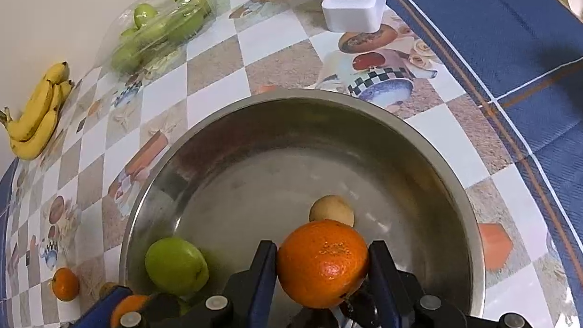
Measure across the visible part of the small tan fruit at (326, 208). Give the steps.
Real size ≈ 2.4 cm
Edge pixels: (311, 206), (353, 212)
Size in pixels = √((353 − 311)² + (212 − 206)²) = 42 px
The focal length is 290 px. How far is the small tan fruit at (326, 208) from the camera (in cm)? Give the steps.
Depth = focal length × real size / size in pixels = 290 × 2.4 / 42 = 16.6 cm
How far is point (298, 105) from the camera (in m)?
0.18
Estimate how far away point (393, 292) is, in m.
0.08
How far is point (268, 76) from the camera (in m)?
0.24
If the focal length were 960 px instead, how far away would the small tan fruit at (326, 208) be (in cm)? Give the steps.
Depth = focal length × real size / size in pixels = 960 × 2.4 / 42 = 54.9 cm
